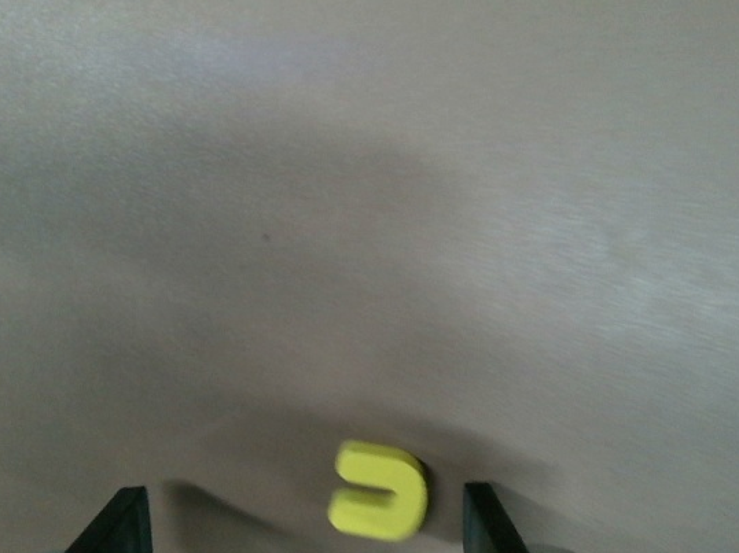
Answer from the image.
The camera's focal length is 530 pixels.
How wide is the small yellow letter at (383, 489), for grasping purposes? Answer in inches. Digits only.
0.9
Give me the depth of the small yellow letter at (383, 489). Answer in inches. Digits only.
5.8
